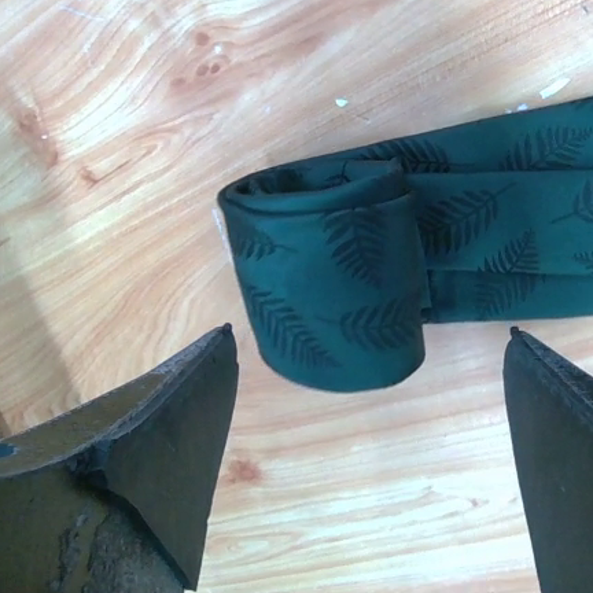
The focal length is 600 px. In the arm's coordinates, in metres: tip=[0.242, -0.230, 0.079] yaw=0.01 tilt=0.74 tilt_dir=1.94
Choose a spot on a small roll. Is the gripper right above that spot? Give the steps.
Small roll: pixel (332, 282)
Going straight down, the gripper lands at: (392, 320)
Offset right in the image ≈ -0.015 m
Offset up in the image ≈ 0.011 m
Image right, in the arm's axes = (cos(yaw), sin(yaw)) = (cos(0.01), sin(0.01)) = (1.000, 0.010)
Image up, in the arm's axes = (-sin(yaw), cos(yaw)) = (-0.010, 1.000)
Move = offset right · image right + offset up · image up = -0.015 · (1.000, 0.010) + 0.011 · (-0.010, 1.000) = (-0.015, 0.011) m
Target = tip + move = (0.242, -0.230) + (-0.015, 0.011) = (0.227, -0.219) m
Distance to move = √((-0.015)² + 0.011²) = 0.019 m
Lined up (within 0.02 m)? 0.019 < 0.02, so yes
